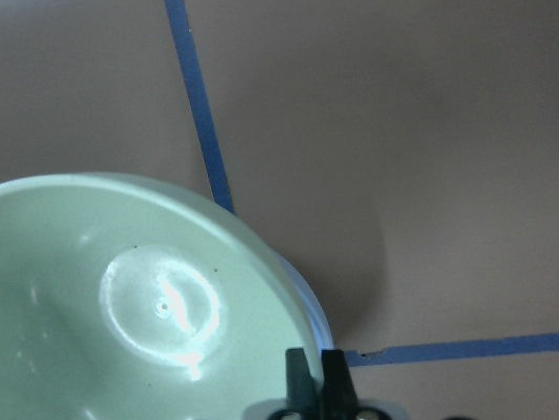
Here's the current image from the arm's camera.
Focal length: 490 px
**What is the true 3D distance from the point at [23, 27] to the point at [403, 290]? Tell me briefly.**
I'd say 24.8 cm.

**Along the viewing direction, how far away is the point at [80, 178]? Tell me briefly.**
Maybe 15.2 cm.

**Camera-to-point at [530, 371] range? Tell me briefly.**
24.8 cm or so.

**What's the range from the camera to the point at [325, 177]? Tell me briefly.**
Estimated at 24.7 cm.

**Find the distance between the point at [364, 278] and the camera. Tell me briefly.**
Roughly 25.5 cm.

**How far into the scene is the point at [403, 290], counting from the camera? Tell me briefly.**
The point at [403, 290] sits about 25.2 cm away.

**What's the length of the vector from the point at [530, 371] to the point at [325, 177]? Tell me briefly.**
Estimated: 14.4 cm.

